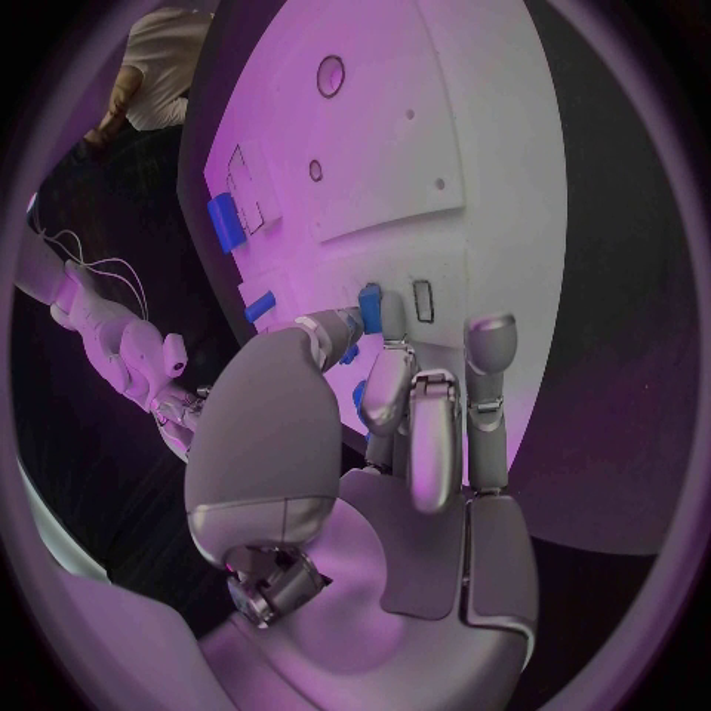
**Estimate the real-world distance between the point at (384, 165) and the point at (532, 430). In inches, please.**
About 6.9 in, straight-line.

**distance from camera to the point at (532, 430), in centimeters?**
Roughly 11.6 cm.

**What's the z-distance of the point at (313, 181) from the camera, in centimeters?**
The depth is 11.8 cm.

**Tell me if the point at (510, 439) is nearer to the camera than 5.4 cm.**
nope

